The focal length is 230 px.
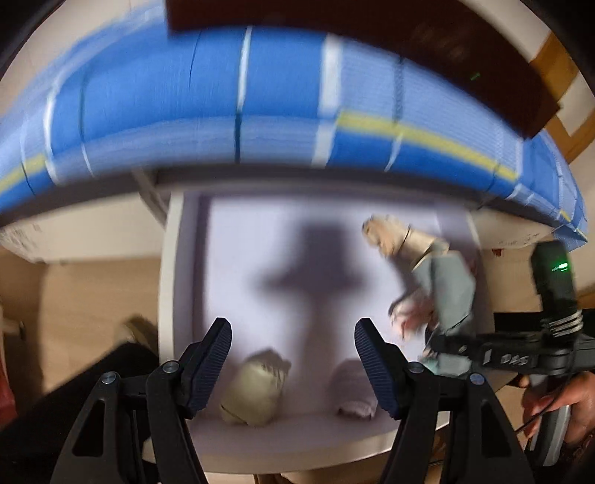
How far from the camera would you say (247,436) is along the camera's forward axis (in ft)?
0.634

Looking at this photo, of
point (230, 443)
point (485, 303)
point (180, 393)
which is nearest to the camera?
point (180, 393)

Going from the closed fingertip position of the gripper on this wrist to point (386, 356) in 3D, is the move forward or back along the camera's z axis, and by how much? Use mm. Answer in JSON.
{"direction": "back", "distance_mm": 51}

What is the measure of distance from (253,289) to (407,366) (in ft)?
0.799

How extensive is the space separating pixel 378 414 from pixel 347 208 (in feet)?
0.996

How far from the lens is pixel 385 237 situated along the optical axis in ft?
1.046

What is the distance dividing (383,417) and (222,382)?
0.680ft

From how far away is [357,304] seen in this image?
31.1 cm

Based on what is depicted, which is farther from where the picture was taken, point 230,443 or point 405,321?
point 405,321

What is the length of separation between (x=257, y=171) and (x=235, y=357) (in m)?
0.228

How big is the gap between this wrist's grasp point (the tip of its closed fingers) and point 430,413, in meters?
0.093

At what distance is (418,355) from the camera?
0.964ft

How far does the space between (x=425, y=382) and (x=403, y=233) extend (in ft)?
0.950

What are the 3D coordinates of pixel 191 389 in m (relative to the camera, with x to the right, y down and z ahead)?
(-0.035, 0.045, 0.064)

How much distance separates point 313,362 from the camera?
27.8 cm

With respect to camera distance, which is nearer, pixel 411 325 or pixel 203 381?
pixel 203 381

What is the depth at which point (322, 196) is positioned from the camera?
0.354 metres

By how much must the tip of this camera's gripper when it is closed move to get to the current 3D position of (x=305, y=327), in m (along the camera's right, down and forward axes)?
(0.016, 0.055, 0.161)

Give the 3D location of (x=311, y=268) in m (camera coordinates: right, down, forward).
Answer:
(0.026, 0.014, 0.316)

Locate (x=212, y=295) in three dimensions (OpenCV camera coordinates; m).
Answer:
(-0.106, 0.049, 0.286)

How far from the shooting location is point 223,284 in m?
0.292

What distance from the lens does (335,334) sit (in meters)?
0.294

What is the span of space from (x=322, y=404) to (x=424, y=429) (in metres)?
0.262

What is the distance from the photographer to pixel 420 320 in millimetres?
283

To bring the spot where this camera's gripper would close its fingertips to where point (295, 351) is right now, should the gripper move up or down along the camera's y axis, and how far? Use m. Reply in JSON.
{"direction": "down", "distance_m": 0.085}

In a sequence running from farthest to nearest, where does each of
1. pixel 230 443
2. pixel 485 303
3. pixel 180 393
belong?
pixel 485 303 → pixel 230 443 → pixel 180 393
